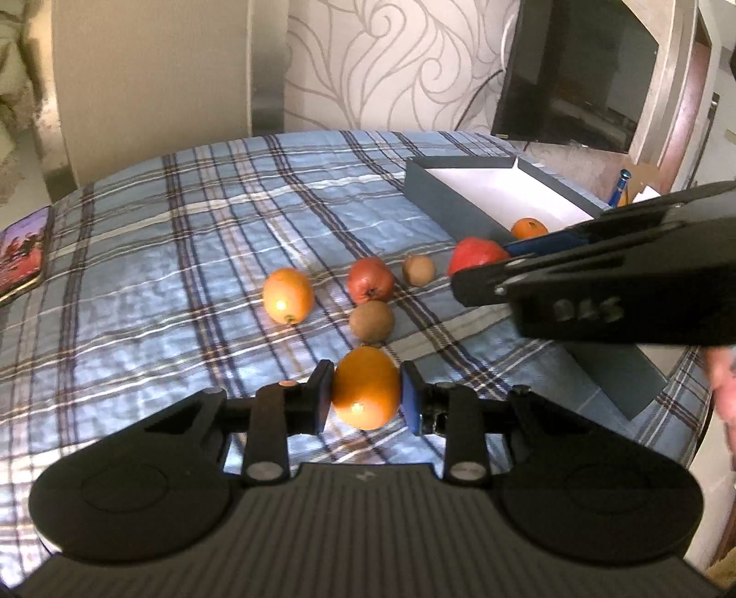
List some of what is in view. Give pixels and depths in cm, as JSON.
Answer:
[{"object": "orange", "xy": [366, 389], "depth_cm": 13.1}, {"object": "dark screen", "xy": [575, 69], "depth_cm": 62.3}]

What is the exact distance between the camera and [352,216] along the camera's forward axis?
0.306 m

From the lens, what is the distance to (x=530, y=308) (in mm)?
100

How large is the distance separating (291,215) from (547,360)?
0.235 metres

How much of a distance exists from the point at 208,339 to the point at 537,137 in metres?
0.852

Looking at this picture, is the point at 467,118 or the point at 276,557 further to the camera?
the point at 467,118

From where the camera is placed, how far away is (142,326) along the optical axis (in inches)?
7.32

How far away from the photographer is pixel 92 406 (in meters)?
0.138

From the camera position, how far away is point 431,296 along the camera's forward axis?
23.5 cm

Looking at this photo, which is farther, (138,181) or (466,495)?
(138,181)

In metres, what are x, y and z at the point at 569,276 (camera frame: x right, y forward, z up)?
(0.057, 0.085, 0.004)

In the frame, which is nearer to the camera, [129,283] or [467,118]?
[129,283]

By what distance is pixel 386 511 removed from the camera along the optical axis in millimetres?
50

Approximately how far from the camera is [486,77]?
641 mm

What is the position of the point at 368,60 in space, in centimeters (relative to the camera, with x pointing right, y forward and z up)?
(0.3, 51.3, 40.6)

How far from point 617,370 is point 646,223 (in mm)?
97

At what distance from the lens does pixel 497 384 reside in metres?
0.180

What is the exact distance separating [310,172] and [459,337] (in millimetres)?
256
